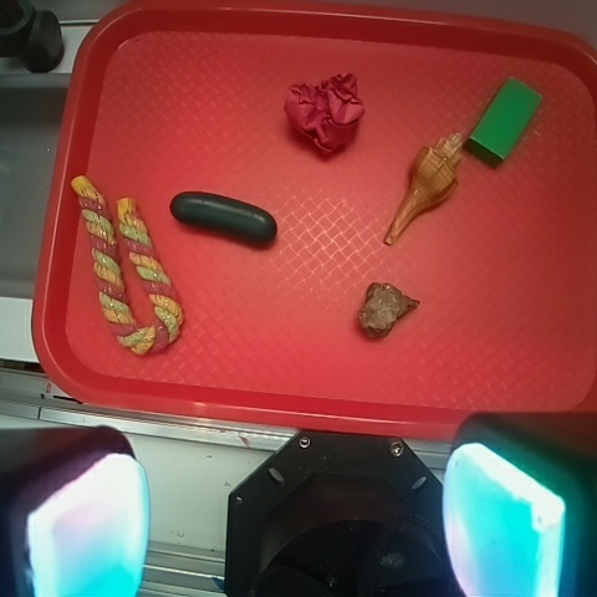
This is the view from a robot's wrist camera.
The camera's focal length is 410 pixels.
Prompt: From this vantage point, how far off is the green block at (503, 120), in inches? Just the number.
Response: 10.8

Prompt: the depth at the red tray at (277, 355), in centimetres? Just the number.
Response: 27.9

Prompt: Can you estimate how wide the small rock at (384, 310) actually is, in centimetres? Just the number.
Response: 3.4

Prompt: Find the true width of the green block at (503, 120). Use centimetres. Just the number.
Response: 2.9

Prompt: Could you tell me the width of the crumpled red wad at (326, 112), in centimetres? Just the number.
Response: 4.7

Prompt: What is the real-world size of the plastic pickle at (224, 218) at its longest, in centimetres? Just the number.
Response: 7.3

